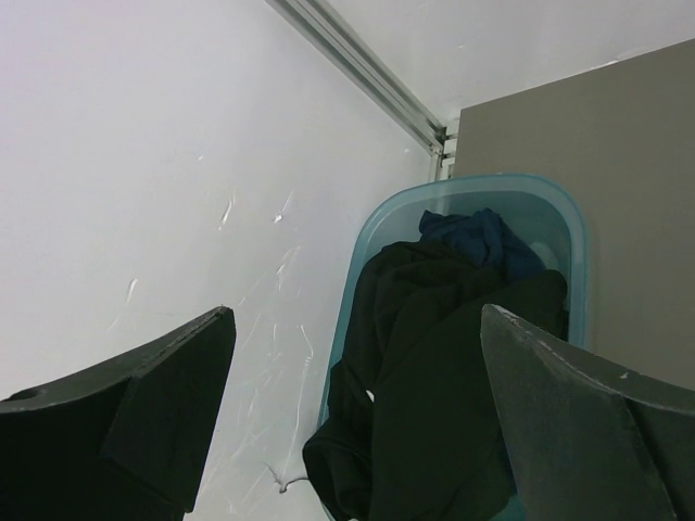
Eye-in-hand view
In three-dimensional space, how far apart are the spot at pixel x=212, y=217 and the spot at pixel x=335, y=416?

9.1 in.

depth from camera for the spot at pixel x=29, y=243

10.8 in.

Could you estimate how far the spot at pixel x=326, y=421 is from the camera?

16.6 in.

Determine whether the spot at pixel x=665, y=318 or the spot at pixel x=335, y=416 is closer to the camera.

The spot at pixel x=665, y=318.

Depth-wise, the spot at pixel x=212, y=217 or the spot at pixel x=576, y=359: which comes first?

The spot at pixel x=576, y=359.

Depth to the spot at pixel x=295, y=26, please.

17.5 in.

